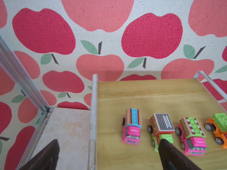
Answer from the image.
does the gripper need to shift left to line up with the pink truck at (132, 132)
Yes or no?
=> No.
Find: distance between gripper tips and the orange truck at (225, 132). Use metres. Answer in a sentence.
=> Measured at the fingertips, my distance to the orange truck at (225, 132) is 0.215 m.
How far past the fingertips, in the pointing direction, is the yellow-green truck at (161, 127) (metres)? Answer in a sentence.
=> Along the tool axis, the yellow-green truck at (161, 127) sits beyond the tool tip by 0.056 m.
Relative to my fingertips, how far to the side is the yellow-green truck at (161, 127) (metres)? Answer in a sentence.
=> Centering the tool tip on the yellow-green truck at (161, 127) calls for a sideways translation of 0.084 m to the right.
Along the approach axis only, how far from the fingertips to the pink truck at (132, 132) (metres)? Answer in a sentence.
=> To be level with the pink truck at (132, 132), the gripper must still advance 0.053 m.
